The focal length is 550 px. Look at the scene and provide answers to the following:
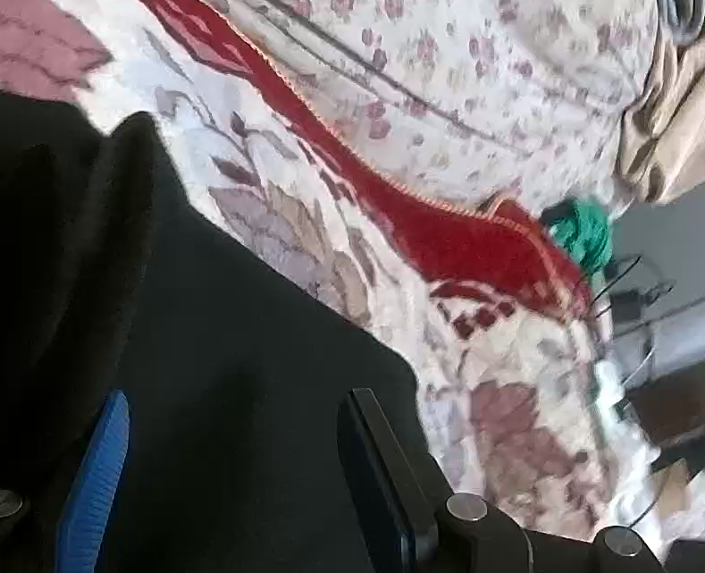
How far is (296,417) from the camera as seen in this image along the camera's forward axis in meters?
0.17

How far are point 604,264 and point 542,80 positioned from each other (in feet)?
1.16

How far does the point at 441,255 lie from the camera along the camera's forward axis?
0.62m

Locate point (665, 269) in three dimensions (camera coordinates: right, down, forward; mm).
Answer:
(699, -31, 1074)

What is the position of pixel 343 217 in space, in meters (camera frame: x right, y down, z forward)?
(-0.006, -0.048, 0.385)

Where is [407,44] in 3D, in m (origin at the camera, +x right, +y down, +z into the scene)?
(0.062, -0.236, 0.507)

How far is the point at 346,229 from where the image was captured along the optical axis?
1.237 feet

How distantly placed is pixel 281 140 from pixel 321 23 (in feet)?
0.61

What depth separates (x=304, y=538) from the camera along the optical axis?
0.15 m

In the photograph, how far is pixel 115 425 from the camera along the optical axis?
96mm

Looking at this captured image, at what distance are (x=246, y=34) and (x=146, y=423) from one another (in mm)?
397

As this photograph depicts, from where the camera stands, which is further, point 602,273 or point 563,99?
point 602,273

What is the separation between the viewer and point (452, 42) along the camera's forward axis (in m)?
0.55

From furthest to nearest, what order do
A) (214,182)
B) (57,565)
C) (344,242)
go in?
(344,242) → (214,182) → (57,565)

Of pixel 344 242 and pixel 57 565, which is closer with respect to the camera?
pixel 57 565

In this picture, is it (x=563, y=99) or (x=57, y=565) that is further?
(x=563, y=99)

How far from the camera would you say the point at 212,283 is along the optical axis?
0.482 ft

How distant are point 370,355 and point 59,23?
0.18 meters

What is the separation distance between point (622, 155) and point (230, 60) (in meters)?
0.73

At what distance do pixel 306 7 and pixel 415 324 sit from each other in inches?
10.88

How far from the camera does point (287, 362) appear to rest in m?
0.17

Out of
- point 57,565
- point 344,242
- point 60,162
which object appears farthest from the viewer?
point 344,242

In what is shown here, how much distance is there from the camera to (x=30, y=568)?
6.0 cm
